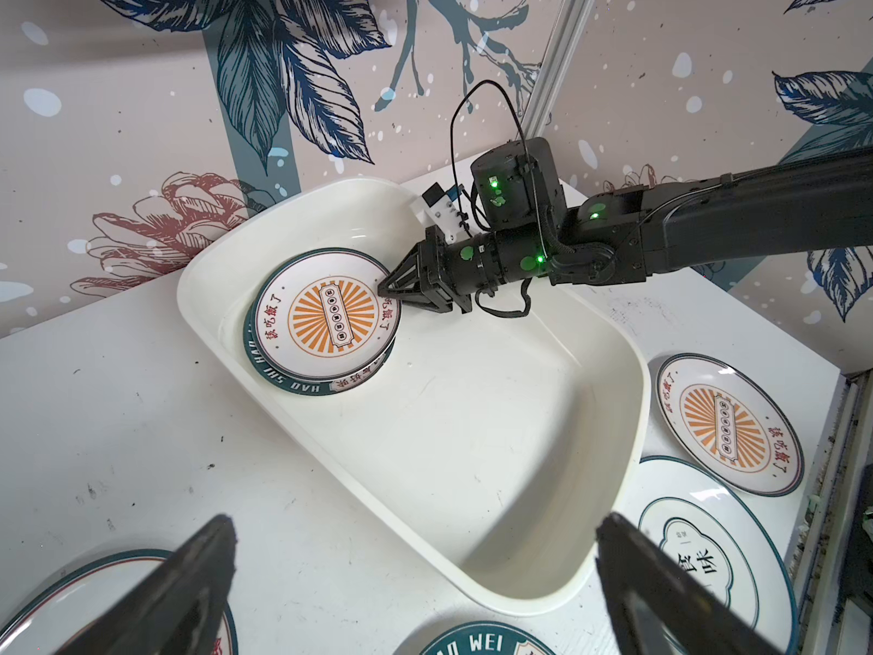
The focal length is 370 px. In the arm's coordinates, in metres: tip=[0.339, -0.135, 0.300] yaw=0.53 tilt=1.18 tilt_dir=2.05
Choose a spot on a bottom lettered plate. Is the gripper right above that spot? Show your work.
Bottom lettered plate: at (302, 385)
Spot straight below the gripper: (369, 621)
Error right in the image ≈ -0.088 m
Error up in the image ≈ 0.188 m
Image right, in the arm's axes = (cos(yaw), sin(yaw)) = (cos(0.53), sin(0.53)) = (0.863, 0.506)
Image up, in the arm's axes = (-sin(yaw), cos(yaw)) = (-0.506, 0.863)
Move = error right × image right + error up × image up = -0.088 × (0.863, 0.506) + 0.188 × (-0.506, 0.863) = (-0.171, 0.118) m
New position = tip + move = (0.339, -0.135) + (-0.171, 0.118) = (0.168, -0.017) m
Length of the move = √((-0.171)² + 0.118²) = 0.208 m
Lined up (within 0.02 m)? 0.208 ≥ 0.02, so no
